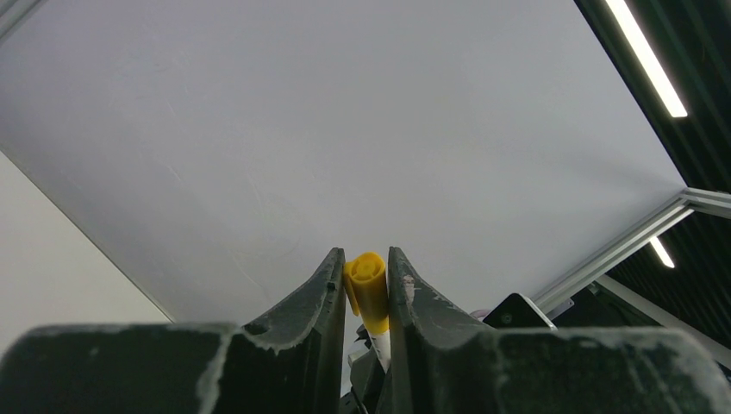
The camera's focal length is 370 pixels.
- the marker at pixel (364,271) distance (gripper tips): 1.0 in
